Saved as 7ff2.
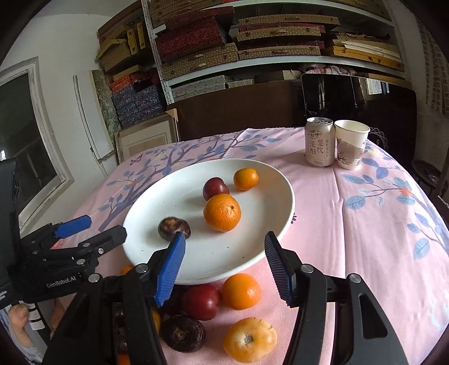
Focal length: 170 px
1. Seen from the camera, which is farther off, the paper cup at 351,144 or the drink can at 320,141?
The drink can.
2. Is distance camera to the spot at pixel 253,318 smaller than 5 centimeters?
No.
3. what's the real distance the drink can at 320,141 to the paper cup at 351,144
Approximately 6.1 centimeters.
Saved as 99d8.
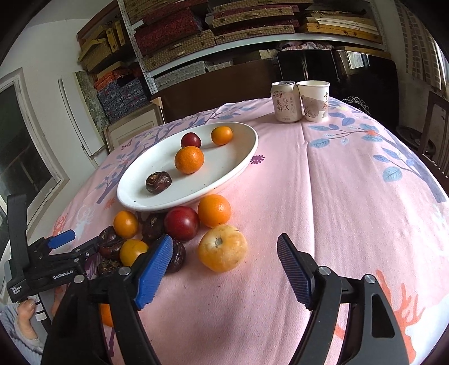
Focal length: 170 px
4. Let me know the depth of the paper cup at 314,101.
Approximately 27.9 centimeters.
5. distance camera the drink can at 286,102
Approximately 31.2 centimeters.
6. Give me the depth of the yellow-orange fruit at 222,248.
Approximately 13.4 centimeters.
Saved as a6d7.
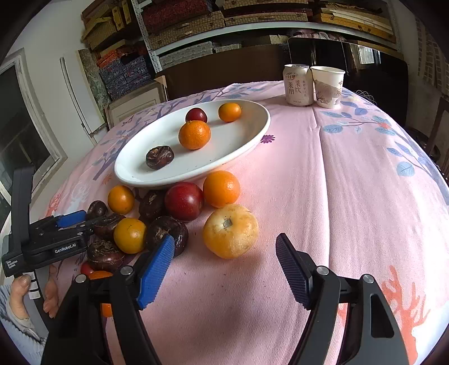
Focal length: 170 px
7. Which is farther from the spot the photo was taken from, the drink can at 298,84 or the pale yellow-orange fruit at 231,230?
The drink can.
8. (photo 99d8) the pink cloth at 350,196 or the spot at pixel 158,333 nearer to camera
The spot at pixel 158,333.
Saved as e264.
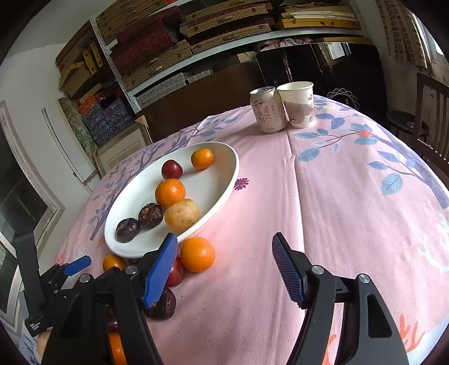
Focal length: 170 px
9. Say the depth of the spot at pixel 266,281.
Approximately 13.6 centimeters.
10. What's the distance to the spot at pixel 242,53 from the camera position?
Approximately 91.2 centimeters.
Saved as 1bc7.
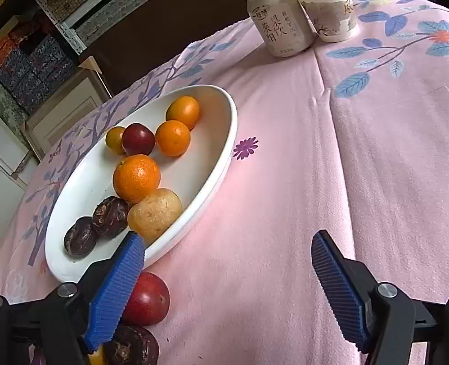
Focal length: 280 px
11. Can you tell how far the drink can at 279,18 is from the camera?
Approximately 27.4 centimeters.
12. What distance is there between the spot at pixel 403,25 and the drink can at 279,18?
Approximately 14.5 centimeters.
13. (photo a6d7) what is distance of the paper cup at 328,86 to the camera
Approximately 24.4 centimeters.
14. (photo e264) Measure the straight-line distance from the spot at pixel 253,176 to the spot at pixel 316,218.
Approximately 11.8 centimeters.
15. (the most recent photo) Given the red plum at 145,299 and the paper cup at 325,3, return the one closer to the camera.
The red plum.
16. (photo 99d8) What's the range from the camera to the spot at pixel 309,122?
Approximately 31.7 centimeters.
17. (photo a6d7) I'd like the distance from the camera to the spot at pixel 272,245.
Approximately 13.3 centimeters.
